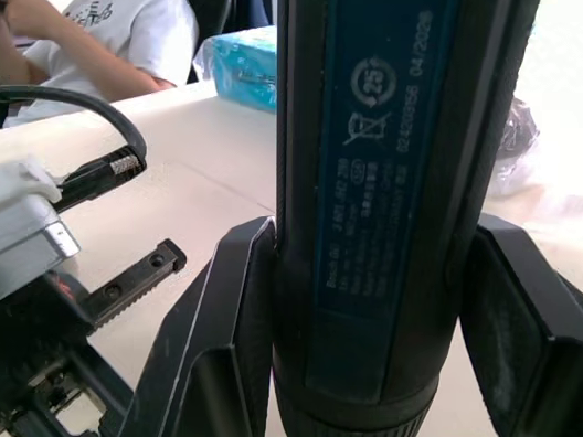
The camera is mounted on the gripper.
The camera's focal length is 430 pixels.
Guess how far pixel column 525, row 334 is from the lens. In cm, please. 5.9 centimetres
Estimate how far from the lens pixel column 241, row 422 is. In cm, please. 6.4 centimetres
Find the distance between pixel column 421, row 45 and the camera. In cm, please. 5.5 centimetres
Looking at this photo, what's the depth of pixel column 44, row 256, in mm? 132 millimetres
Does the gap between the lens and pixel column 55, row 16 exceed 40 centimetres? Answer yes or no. Yes
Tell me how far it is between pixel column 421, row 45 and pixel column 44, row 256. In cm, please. 12.3 centimetres
